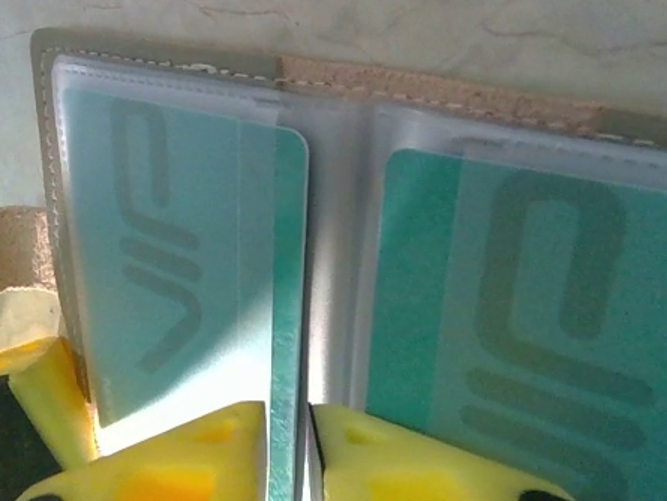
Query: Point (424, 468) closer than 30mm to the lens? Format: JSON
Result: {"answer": false}
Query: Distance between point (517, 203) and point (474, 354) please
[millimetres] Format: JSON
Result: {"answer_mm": 23}
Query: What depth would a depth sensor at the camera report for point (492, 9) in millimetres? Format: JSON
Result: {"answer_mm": 72}
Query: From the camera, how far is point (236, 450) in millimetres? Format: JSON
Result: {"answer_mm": 74}
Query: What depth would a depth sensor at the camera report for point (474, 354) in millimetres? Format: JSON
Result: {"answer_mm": 84}
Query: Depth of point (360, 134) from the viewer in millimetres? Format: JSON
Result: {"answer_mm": 84}
